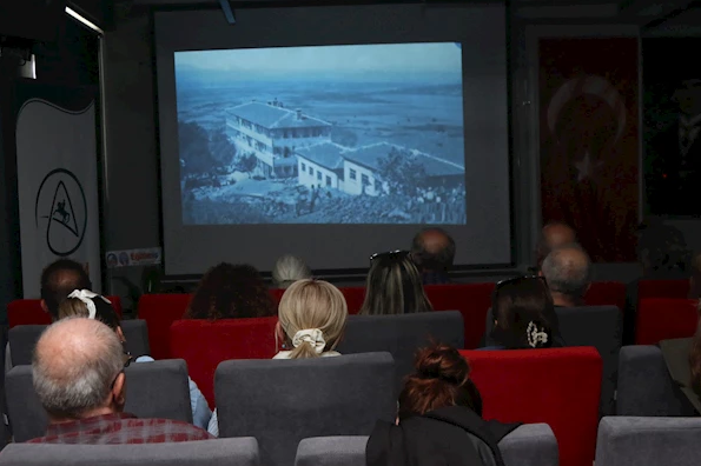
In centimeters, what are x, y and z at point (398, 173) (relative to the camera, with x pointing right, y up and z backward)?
(48, 59, -959)

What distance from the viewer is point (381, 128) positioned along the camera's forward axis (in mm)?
9561

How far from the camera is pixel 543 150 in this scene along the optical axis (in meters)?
9.60

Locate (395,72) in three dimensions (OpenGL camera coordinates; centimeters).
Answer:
(44, 157, -949)

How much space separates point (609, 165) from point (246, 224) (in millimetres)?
3643

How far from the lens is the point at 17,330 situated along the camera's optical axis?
3.86 m

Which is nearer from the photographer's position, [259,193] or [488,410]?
[488,410]

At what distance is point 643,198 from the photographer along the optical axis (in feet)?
31.7

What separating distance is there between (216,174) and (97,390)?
7.44 metres

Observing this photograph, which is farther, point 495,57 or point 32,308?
point 495,57

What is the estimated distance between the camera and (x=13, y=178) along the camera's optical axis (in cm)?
617

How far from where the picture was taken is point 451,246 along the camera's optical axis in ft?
18.9

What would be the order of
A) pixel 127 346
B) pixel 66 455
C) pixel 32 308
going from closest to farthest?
1. pixel 66 455
2. pixel 127 346
3. pixel 32 308

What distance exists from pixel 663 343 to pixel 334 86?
22.0 feet

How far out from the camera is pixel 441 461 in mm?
1878

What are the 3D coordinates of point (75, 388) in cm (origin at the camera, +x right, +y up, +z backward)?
(-61, -35, -216)

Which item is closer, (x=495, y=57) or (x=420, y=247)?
(x=420, y=247)

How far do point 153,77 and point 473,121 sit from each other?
3.15 metres

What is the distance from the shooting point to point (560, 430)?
3144 mm

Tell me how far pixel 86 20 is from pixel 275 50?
178 cm

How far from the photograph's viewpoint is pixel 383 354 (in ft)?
9.54

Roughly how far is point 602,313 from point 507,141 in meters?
5.66

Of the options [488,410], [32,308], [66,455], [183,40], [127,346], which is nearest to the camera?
[66,455]
